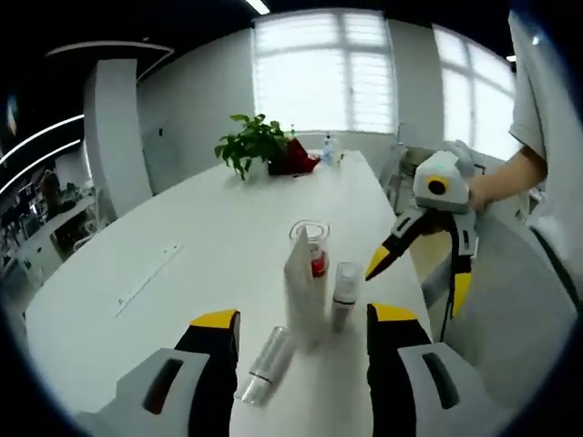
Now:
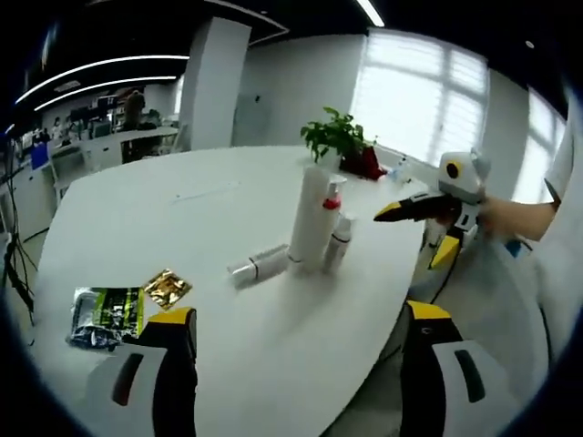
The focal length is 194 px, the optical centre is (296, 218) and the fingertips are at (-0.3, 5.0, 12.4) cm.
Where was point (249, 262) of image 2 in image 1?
[252, 377]
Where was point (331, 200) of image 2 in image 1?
[317, 264]
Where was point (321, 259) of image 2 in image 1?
[326, 321]
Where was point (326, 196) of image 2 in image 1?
[310, 261]
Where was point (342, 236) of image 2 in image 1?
[346, 298]
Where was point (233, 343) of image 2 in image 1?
out of view
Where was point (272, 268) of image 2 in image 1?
[281, 364]
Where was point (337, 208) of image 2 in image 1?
[327, 269]
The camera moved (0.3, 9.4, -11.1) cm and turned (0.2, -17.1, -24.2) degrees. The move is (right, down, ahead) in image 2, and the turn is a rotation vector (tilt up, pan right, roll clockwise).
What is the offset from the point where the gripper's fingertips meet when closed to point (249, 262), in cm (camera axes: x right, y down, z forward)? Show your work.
In image 1: (252, 377)
Lens distortion: too large to triangulate
Estimated depth ~ 29.8 cm
Right of the camera ~ -7.5 cm
Down from the camera ~ 7.0 cm
From the fingertips = (right, down, depth) - fingertips = (-7.5, 7.0, 29.8) - (-0.3, 5.0, 12.4) = (-7.2, 2.0, 17.4) cm
Between the fingers? no
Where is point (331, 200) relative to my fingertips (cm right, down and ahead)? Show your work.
In image 1: (317, 264)
Lens distortion: small
Without the rotation = (317, 264) rotated by (-0.2, 17.1, 24.2) degrees = (354, 285)
Disparity in y = 285 - 200 = 85 px
Pixels from centre = 285 - 218 = 67 px
Depth = (focal length * move down - pixels from centre * move ahead) / disparity = (194 * 9.4 - 67 * (-11.1)) / 85 = (1823.6 - (-743.7)) / 85 = 2567.3 / 85 = 30.2 cm
Right of the camera = (x - centre x) * depth / focal length = (331 - 296) * 30.2 / 194 = 5.4 cm
Down from the camera = (y - centre y) * depth / focal length = (200 - 218) * 30.2 / 194 = -2.8 cm
From the fingertips = (right, down, depth) - fingertips = (5.4, -2.8, 30.2) - (-0.3, 5.0, 12.4) = (5.7, -7.8, 17.8) cm
Between the fingers? no
